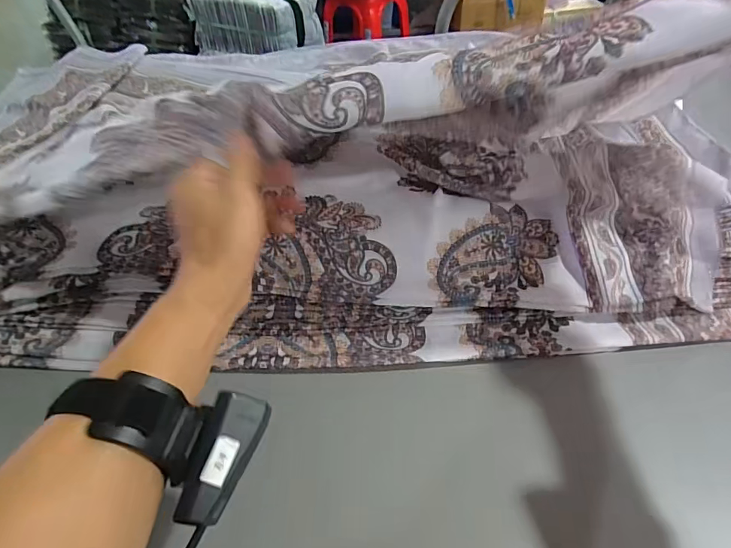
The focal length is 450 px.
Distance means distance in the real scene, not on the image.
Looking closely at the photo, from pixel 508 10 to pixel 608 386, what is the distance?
84.55 inches

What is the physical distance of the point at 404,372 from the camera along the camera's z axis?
17.46 inches

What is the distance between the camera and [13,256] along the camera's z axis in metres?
0.516

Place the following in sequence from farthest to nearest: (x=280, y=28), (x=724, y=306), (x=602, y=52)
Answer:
(x=280, y=28) > (x=724, y=306) > (x=602, y=52)

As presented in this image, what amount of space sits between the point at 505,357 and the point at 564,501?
13.7cm

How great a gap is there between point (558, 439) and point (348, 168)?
15.68 inches

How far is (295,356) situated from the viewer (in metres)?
0.465

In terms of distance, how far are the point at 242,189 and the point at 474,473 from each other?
0.310 m

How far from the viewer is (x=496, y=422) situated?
0.421 metres

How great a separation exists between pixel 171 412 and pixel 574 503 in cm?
32.4

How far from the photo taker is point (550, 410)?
0.421 meters

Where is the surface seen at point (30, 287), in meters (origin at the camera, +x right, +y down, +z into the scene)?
(-0.365, 0.015, 0.504)

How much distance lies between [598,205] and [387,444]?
34.5 centimetres

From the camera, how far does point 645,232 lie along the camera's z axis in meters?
0.473

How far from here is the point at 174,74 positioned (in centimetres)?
80.6

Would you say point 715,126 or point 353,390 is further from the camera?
point 715,126

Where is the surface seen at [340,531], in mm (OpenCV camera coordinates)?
(-21, 217, 376)

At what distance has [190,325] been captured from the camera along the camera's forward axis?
271 millimetres

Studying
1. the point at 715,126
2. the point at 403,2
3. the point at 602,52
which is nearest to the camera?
the point at 602,52

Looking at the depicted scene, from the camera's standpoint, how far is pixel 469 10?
6.857ft

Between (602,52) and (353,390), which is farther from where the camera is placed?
(353,390)

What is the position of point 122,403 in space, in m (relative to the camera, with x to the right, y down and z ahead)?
(-0.122, 0.065, 0.230)

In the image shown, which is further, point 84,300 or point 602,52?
point 84,300
